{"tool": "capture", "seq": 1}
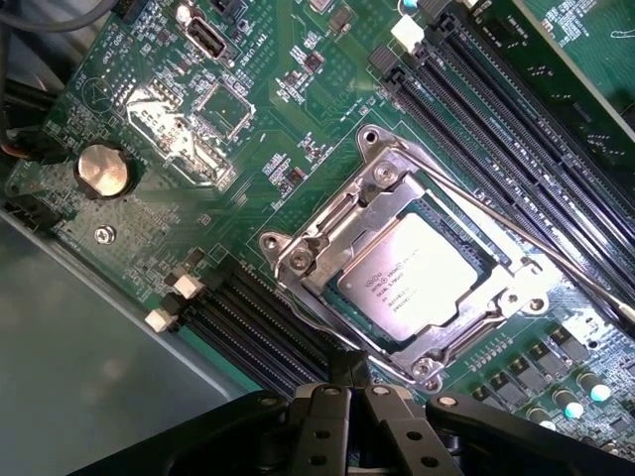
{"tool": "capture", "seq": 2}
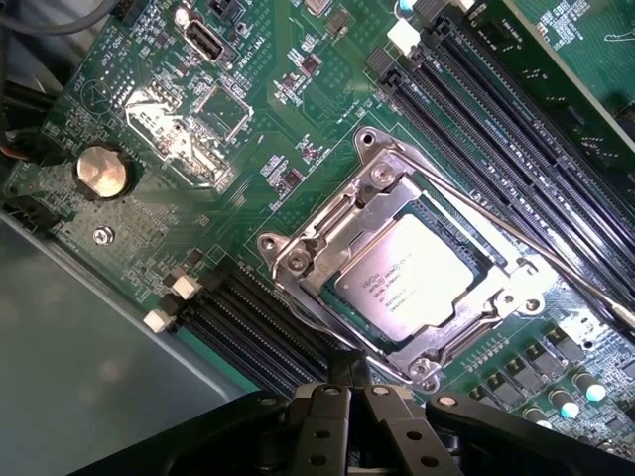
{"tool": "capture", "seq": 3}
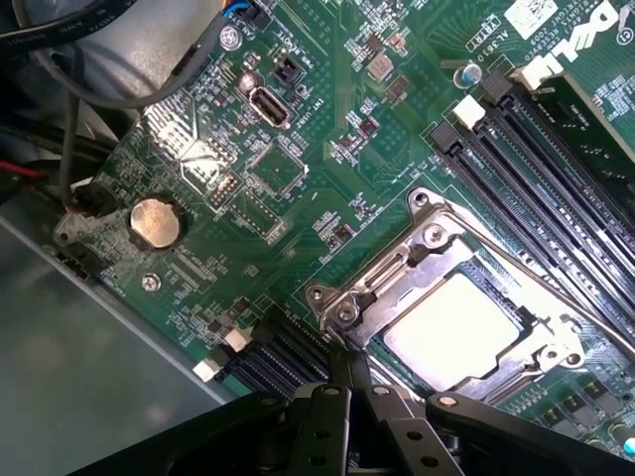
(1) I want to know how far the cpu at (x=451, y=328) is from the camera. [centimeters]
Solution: Approx. 15.4 cm
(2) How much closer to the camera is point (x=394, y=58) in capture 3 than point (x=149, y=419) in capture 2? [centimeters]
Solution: 4.8 cm
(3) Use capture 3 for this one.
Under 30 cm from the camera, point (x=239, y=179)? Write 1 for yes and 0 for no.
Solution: 1
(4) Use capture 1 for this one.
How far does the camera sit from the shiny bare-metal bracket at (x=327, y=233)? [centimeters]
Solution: Approx. 14.9 cm
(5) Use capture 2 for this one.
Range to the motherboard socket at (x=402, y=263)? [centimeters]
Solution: Approx. 15.0 cm
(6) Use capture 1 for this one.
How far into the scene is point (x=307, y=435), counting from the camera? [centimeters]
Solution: Approx. 8.2 cm
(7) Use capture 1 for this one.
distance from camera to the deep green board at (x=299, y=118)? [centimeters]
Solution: Approx. 14.3 cm
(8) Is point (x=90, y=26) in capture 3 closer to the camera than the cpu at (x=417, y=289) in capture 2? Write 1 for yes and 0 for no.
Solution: 1
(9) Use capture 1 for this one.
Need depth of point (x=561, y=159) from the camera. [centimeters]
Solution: Approx. 13.6 cm
